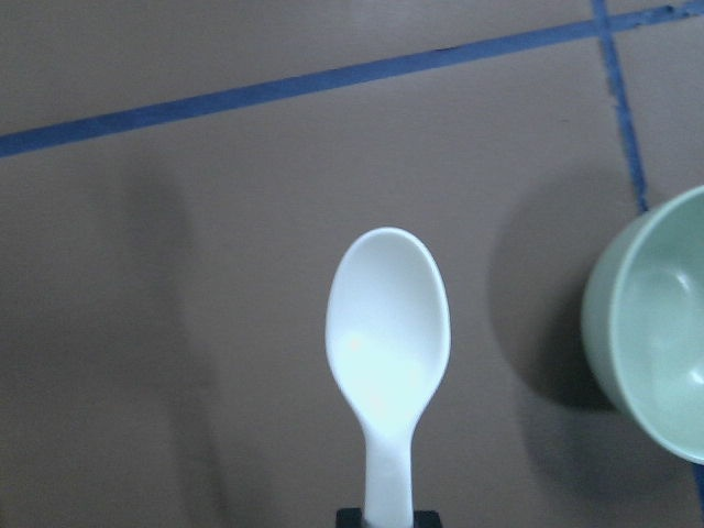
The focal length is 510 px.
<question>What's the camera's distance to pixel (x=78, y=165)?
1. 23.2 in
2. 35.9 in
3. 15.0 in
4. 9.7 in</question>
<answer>4.</answer>
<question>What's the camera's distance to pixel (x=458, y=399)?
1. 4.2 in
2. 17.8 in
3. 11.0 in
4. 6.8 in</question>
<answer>3.</answer>
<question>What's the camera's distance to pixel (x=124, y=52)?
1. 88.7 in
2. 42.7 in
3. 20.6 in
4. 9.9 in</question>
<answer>4.</answer>
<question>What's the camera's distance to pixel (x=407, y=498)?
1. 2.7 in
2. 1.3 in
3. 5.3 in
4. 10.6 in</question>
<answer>3.</answer>
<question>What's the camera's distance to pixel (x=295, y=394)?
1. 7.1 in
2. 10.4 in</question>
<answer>2.</answer>
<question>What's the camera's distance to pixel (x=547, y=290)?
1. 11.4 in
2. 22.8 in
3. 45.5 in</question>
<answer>1.</answer>
